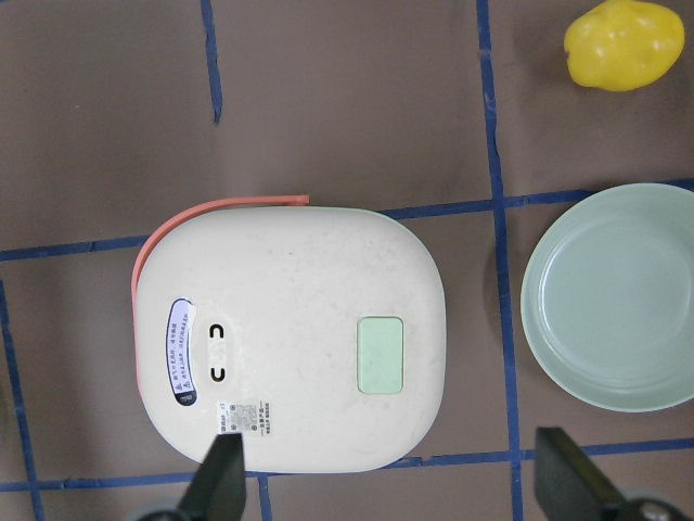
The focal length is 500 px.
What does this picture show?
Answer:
A white rounded appliance with a pink strip along its edge, a pale plate and a shiny yellow object sit on a brown surface marked with blue tape, with dark gripper fingers at the bottom.
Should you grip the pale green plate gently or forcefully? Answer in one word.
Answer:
Gently
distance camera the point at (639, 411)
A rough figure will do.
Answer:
around 44 centimeters
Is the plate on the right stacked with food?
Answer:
No, the plate is empty.
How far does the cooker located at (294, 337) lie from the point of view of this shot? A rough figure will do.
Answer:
around 29 centimeters
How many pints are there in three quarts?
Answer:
There are six pints in three quarts.
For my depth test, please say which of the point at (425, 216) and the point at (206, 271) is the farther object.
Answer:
the point at (425, 216)
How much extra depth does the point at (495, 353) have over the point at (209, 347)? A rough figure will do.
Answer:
around 18 centimeters
